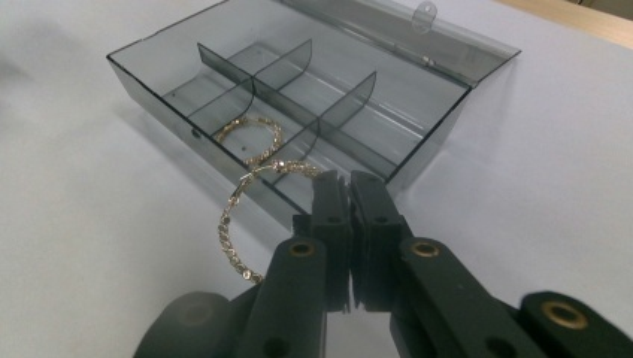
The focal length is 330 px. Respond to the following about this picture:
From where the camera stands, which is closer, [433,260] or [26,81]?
[433,260]

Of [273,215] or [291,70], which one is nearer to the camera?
[273,215]

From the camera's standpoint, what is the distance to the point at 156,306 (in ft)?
0.51

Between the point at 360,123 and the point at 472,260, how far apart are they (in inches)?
4.32

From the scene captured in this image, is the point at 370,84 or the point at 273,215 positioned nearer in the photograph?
the point at 273,215

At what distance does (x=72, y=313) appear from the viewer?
0.15 metres

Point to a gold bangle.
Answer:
(235, 224)

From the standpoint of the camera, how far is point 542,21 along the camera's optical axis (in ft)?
0.99

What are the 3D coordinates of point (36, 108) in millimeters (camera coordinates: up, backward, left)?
(51, -233, 202)

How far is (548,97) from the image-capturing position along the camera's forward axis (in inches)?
9.45

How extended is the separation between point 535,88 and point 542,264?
0.15 m

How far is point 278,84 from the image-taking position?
0.24 metres

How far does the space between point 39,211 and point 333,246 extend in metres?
0.19

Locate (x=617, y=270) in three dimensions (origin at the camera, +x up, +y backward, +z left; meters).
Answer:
(-0.047, -0.164, -0.153)

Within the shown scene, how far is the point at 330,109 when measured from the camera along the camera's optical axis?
0.643 feet

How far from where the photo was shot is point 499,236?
17.5 cm

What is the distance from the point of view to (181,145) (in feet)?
0.70

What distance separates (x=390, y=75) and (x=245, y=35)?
12.2cm
